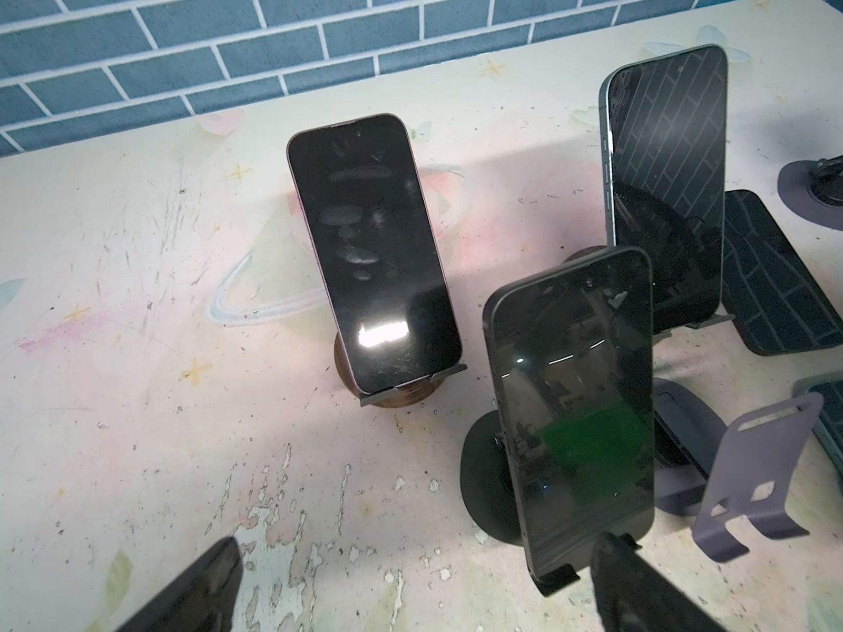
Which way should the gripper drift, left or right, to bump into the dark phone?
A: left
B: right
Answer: B: right
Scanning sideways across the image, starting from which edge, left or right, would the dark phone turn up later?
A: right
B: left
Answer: B: left
